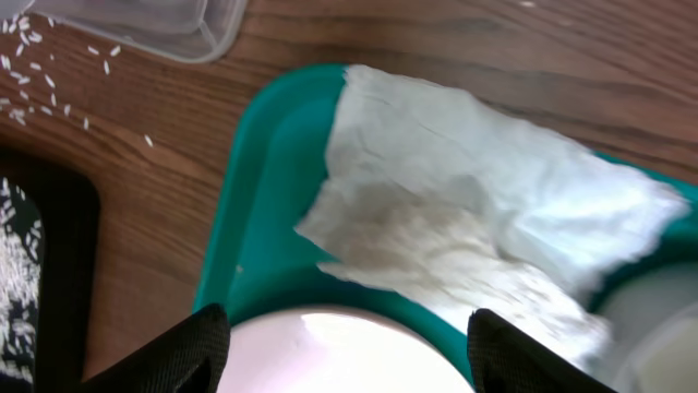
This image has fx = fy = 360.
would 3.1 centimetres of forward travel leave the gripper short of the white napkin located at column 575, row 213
Yes

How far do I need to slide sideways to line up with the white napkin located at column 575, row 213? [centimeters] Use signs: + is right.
+10.8

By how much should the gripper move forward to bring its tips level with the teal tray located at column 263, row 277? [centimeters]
9.5

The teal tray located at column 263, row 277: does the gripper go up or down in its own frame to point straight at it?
down

